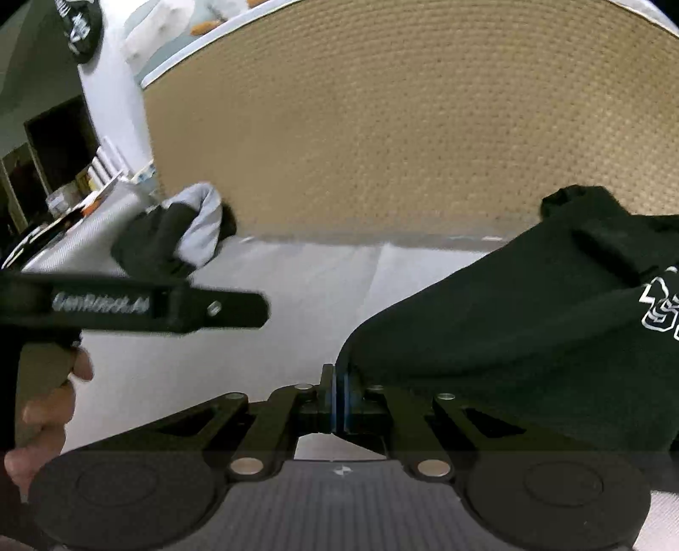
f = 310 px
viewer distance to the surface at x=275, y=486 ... 47 mm
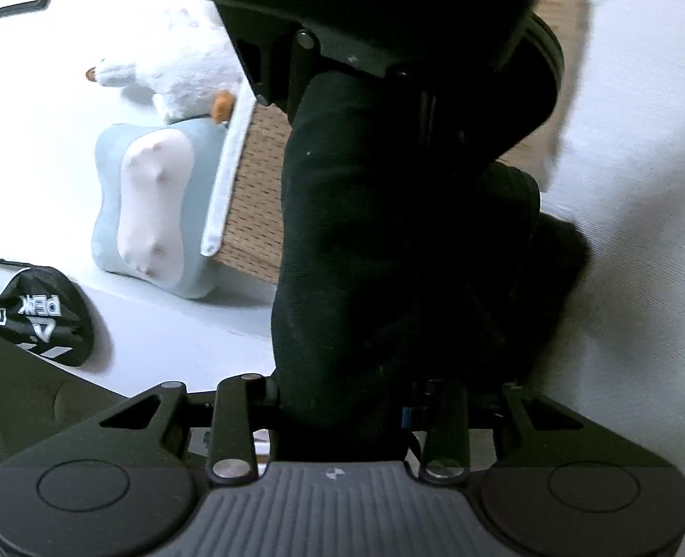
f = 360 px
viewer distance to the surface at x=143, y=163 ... 462 mm
